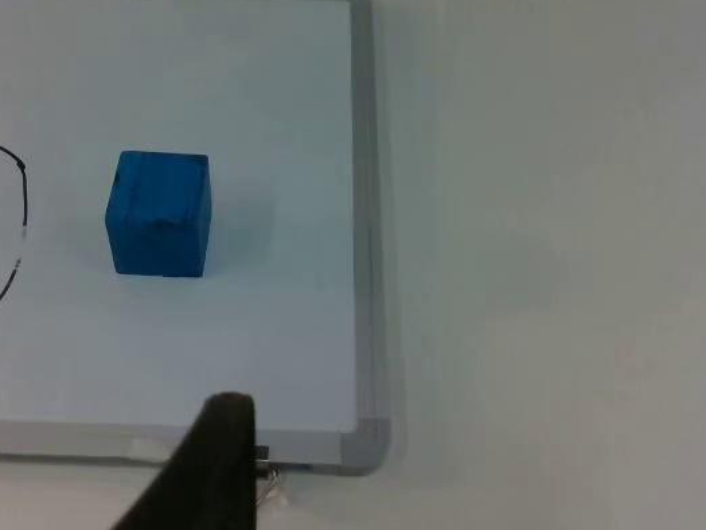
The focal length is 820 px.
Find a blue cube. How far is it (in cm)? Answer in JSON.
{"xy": [159, 213], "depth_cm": 42.7}
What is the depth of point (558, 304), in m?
0.459
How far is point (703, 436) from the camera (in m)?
0.409
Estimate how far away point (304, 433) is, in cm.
40.4
